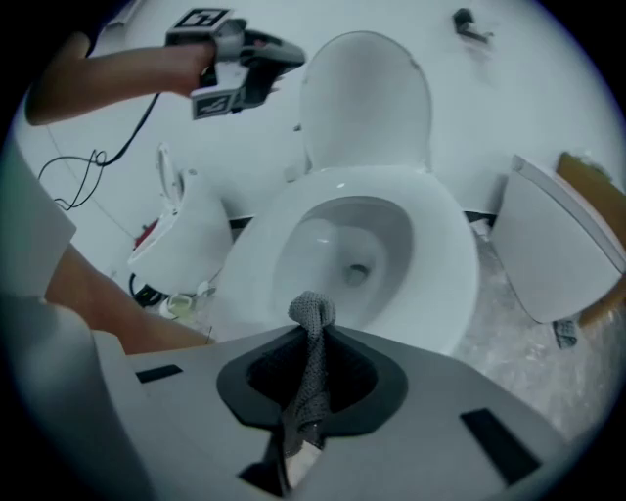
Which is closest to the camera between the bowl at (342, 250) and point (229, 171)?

The bowl at (342, 250)

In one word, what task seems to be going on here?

Cleaning

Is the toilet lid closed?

No, the lid is standing up against the wall.

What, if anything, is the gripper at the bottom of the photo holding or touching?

It seems to be holding a bunched-up piece of grey textured material.

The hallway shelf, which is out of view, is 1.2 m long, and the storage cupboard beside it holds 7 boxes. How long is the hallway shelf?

The hallway shelf is 1.2 m long.

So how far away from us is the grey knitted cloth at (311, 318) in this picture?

Roughly 3.9 inches

